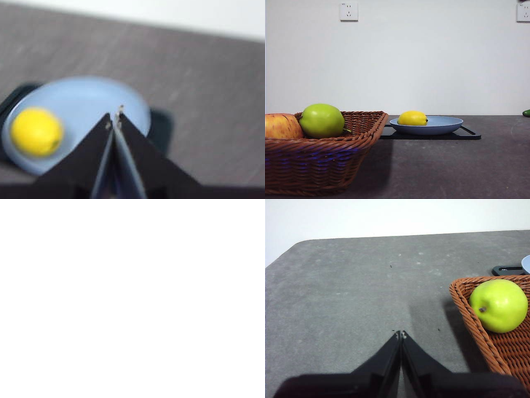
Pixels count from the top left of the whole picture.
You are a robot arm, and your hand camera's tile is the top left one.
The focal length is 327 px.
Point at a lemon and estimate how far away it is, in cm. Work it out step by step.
Position in the image: (37, 131)
Endpoints: (13, 120), (59, 144)
Size in the image = √((59 − 13)² + (144 − 120)²) = 52 px
Actual size ≈ 6.8 cm
Depth = focal length × actual size ÷ size in the image = 327 × 6.8 ÷ 52 = 42.8 cm
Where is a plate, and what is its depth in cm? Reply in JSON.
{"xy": [87, 103], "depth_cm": 52.0}
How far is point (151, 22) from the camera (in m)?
0.82
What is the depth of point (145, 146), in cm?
10.0
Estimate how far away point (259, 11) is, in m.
0.74
